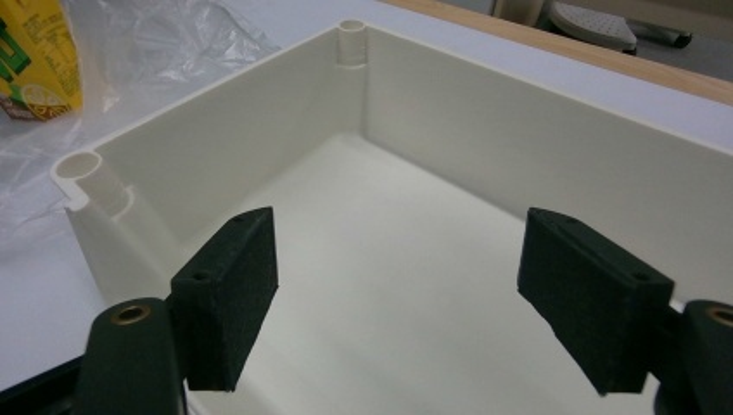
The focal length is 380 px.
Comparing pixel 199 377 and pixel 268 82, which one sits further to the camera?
pixel 268 82

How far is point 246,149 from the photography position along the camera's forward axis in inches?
8.73

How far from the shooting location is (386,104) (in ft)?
0.844

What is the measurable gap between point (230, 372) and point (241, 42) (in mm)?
390

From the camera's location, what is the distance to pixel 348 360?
175mm

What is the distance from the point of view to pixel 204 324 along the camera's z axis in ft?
0.222

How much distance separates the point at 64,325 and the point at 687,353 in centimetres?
23.9

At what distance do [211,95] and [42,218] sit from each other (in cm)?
14.2

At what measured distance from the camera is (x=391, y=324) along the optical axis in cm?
18.7

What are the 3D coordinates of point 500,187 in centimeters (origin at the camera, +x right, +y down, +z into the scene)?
(8.3, -1.2, 23.2)

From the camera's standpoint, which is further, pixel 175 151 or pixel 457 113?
pixel 457 113

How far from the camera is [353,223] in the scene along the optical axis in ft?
0.754

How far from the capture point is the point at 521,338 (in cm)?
18.2

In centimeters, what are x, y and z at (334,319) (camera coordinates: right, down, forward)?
(-1.6, 5.6, 18.9)

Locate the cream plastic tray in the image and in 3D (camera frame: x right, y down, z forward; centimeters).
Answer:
(483, 130), at (6.9, -4.5, 22.1)

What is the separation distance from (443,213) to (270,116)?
12.1cm

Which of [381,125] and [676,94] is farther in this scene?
[676,94]

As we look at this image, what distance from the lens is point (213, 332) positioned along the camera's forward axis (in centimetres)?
6.8
